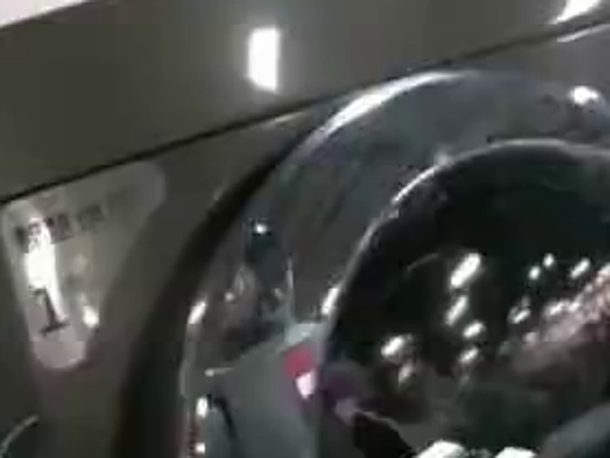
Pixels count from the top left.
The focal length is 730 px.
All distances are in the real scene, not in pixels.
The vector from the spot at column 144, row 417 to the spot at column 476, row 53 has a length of 36.7 cm.
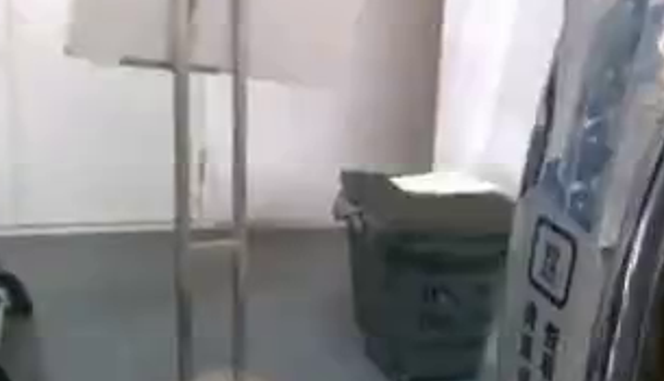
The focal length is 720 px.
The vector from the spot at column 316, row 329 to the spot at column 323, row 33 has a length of 81.2 cm.
